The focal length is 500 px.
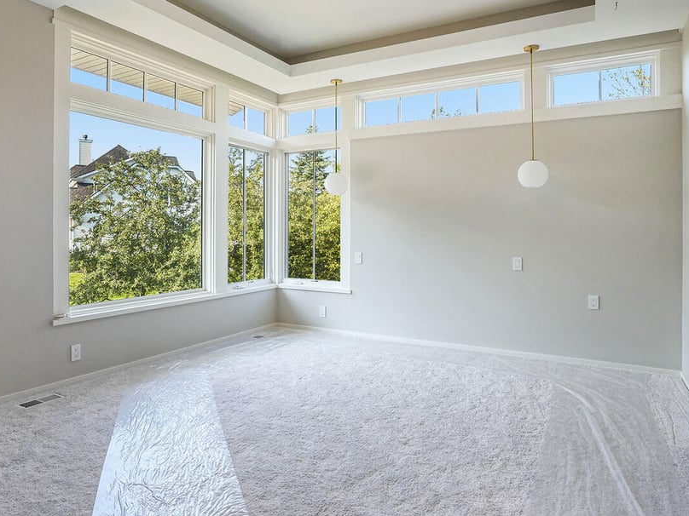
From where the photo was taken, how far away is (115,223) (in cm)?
386

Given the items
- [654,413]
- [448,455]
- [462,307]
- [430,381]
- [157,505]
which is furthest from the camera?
[462,307]

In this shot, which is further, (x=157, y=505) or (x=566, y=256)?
(x=566, y=256)

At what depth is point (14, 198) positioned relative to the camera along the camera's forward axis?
313 centimetres

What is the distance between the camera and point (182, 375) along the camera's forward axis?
12.4 feet

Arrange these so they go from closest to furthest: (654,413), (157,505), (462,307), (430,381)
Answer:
(157,505) → (654,413) → (430,381) → (462,307)

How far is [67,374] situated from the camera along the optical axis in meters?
3.55

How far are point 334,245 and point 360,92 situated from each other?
166cm

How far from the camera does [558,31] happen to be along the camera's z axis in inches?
148

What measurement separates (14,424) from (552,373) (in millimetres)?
3697

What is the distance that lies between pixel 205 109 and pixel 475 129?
257cm

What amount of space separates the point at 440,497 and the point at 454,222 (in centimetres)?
295

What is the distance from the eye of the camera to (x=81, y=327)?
11.9 feet

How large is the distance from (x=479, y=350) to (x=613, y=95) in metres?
2.47

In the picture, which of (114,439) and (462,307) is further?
(462,307)

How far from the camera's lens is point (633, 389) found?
362 cm

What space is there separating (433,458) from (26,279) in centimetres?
278

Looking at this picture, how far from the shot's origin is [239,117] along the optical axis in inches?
204

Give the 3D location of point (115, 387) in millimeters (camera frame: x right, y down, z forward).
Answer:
(-1621, 912, 3500)

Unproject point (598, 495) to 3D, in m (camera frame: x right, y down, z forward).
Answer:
(1.07, 1.01, 2.22)

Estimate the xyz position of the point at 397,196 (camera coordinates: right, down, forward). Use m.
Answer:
(0.53, -0.63, 4.98)

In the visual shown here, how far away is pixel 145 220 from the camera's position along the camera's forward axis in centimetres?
414

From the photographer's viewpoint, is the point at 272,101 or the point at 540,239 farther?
the point at 272,101
